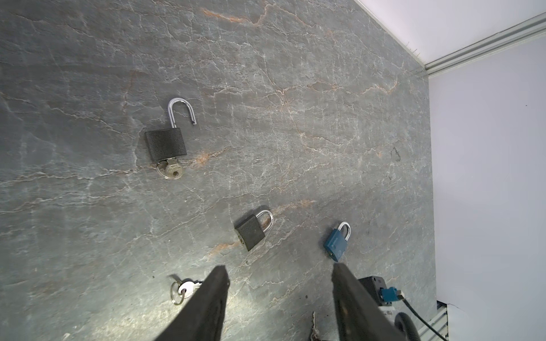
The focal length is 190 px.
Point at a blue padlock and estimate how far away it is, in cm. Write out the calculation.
Position in the image: (335, 241)
Edge pixels: (329, 255), (348, 223)
Apparent size = sqrt((348 - 329)^2 + (255 - 223)^2) = 37 px
Real size: about 6.6 cm
Depth = focal length * real size / apparent size = 190 * 6.6 / 37 = 33.9 cm
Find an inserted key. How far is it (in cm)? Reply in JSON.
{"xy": [171, 171], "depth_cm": 19.8}
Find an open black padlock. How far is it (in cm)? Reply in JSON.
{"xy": [165, 143], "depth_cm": 19.1}
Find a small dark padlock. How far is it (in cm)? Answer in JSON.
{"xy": [251, 233], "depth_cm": 23.6}
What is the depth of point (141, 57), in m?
0.195
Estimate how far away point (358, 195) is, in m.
0.379
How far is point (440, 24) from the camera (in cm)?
51.2
